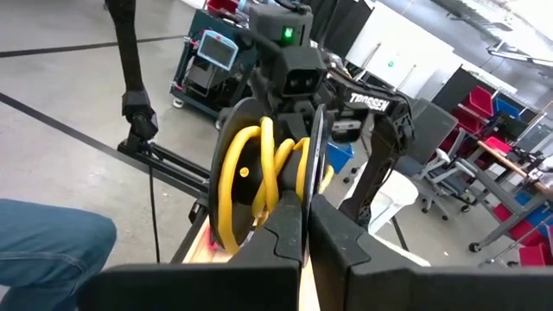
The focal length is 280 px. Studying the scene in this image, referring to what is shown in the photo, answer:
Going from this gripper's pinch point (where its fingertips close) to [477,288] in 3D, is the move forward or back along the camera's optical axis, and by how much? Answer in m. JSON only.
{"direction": "back", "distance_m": 0.073}

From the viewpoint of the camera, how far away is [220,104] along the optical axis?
2.71 metres

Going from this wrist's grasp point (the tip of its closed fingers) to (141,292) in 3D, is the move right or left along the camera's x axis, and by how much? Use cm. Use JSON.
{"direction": "left", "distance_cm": 2.8}

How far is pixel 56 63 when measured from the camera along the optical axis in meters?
2.29

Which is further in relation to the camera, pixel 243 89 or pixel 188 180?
pixel 243 89

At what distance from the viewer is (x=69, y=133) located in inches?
68.39

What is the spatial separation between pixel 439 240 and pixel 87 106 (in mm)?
3533

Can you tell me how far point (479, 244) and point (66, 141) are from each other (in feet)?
13.18

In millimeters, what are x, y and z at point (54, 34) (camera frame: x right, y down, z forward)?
(-2144, -1180, 2651)

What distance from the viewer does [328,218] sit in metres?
0.08

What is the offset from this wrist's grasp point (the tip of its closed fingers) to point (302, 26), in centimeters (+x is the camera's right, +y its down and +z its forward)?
(1.9, -17.6, 22.6)

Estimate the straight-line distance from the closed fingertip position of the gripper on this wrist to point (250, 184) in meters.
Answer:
0.03

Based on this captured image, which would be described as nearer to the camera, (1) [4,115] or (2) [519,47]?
(1) [4,115]

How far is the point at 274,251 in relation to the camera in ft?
0.20

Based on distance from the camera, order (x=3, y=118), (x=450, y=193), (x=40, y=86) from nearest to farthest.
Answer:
1. (x=3, y=118)
2. (x=40, y=86)
3. (x=450, y=193)

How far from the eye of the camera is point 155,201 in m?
1.62

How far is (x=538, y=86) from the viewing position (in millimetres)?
4789

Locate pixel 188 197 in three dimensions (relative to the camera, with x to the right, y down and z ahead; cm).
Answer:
(-56.4, 25.4, 176.8)

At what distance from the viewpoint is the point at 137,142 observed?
0.70 meters

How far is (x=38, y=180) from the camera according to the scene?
1383 millimetres

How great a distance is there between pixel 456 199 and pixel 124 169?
454.8cm

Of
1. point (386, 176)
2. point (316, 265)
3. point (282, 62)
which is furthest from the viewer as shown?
point (386, 176)

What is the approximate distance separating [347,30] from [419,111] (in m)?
1.81

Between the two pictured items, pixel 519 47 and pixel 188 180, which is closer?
pixel 188 180

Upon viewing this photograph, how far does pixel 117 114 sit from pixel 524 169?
420.7 cm

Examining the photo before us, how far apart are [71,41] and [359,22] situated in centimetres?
356.3

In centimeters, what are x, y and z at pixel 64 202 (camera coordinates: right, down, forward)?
(-104.9, 22.2, 136.0)
